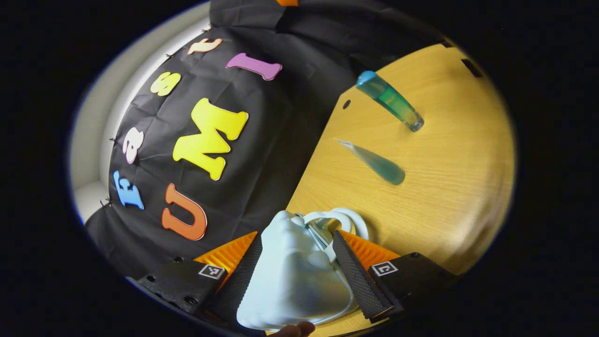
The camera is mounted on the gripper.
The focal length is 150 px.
Operator: For this image, determine the depth of point 350,134. In mm, please.
Robot: ~442 mm
Operator: Which is closer to where the photo was taken from, point 386,244 or point 297,86?
Robot: Point 386,244
Operator: How much distance separates the camera from point 236,93? In mm, please.
Robot: ~556 mm
Operator: depth of point 279,88
In mm, please.
Robot: ~594 mm
Operator: What's the length of the vector from point 297,86 to point 267,153? In mm, please.
Robot: ~395 mm
